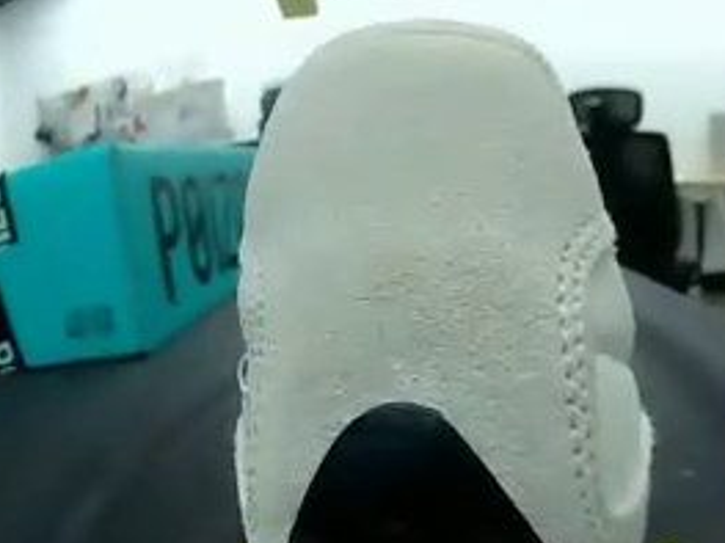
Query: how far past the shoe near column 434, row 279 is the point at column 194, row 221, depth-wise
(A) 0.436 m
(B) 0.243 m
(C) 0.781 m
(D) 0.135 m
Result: (A) 0.436 m
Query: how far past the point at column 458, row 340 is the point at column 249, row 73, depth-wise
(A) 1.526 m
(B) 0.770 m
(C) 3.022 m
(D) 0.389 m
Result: (C) 3.022 m
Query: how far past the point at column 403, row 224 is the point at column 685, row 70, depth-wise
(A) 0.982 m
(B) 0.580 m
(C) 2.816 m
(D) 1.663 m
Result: (C) 2.816 m
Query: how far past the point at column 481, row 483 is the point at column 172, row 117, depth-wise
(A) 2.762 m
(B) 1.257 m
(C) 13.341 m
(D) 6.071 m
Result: (A) 2.762 m
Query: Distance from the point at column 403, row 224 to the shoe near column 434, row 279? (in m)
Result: 0.010 m
